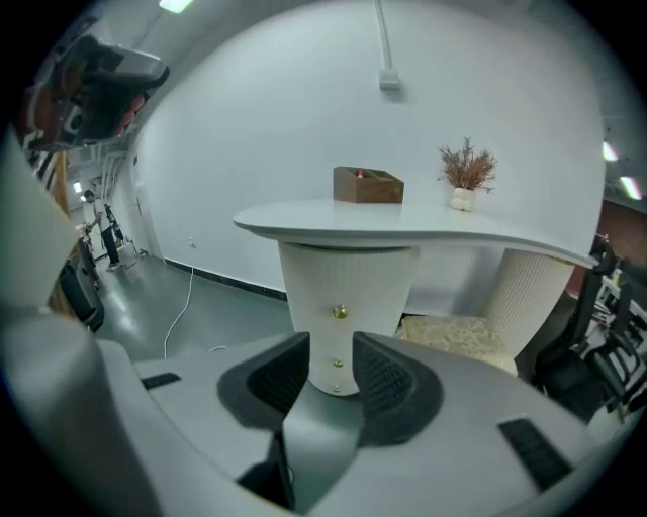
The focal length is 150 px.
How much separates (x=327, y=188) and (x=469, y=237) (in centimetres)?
69.3

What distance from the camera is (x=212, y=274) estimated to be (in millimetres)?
1293

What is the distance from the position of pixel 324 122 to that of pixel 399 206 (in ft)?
1.986

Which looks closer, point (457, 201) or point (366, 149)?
point (457, 201)

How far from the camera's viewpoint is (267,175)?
0.797 metres

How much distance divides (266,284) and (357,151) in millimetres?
1093

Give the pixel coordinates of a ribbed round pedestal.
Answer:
(348, 279)

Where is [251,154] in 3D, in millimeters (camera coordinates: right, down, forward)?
(-473, -626, 771)

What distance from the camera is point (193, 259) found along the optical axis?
1316mm

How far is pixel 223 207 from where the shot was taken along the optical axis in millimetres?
981

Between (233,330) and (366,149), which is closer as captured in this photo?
(366,149)

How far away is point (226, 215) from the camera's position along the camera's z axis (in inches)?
39.48

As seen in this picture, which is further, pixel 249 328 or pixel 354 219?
pixel 249 328

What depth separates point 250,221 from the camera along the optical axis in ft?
0.704

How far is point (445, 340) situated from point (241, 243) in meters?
1.290

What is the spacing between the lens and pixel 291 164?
0.737 m

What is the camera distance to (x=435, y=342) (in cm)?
35.8

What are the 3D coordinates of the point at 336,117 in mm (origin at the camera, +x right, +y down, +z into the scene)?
(37, -675, 583)
